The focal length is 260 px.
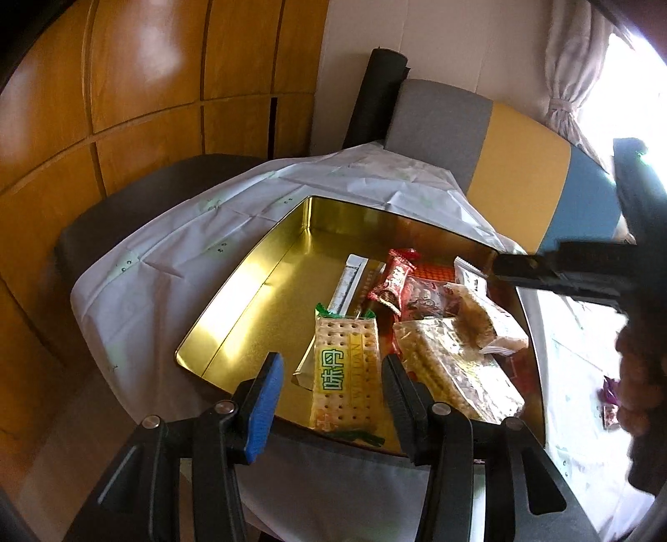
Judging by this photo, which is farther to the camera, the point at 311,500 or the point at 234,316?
the point at 234,316

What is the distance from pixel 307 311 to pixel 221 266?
0.119m

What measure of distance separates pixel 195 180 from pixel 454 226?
1.840 ft

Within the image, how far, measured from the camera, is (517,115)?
60.6 centimetres

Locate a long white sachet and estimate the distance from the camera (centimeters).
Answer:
(349, 280), 27.4 centimeters

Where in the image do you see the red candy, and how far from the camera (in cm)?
(392,280), 25.7 cm

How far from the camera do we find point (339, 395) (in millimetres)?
167

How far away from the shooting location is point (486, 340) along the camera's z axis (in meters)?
0.170

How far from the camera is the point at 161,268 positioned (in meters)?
0.268

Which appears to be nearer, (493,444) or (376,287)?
(493,444)

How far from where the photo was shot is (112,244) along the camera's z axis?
304 millimetres

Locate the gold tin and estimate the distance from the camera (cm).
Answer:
[233,322], 22.2 cm

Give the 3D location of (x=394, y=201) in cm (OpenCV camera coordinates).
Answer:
(12.0, -16.9, 45.6)

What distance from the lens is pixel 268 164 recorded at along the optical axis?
0.554 metres

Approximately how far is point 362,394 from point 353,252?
0.202 metres

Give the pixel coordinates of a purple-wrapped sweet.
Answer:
(610,389)

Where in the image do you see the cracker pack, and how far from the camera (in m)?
(346, 373), 0.177 m

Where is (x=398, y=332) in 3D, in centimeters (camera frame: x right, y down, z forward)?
(4.8, 3.0, 17.8)

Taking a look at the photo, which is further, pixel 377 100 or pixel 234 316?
pixel 377 100

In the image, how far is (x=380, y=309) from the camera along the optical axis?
0.789ft

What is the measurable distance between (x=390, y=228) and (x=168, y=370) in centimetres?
30.5

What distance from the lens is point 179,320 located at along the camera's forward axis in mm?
220
